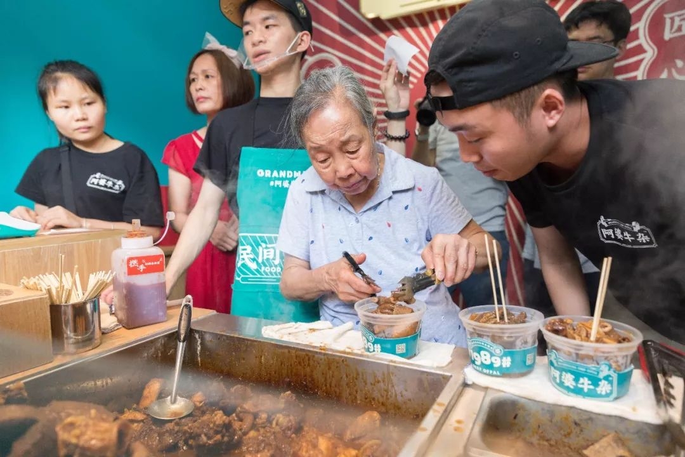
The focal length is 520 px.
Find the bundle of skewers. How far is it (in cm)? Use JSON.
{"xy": [68, 285], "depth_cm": 81.1}
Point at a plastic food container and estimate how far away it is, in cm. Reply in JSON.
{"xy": [590, 362], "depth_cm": 63.8}
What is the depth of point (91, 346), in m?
0.824
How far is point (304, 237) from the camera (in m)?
1.103
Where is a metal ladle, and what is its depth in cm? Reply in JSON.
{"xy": [174, 401], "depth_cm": 80.3}
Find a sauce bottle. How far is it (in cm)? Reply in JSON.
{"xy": [139, 279], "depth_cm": 91.5}
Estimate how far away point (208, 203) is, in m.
1.297
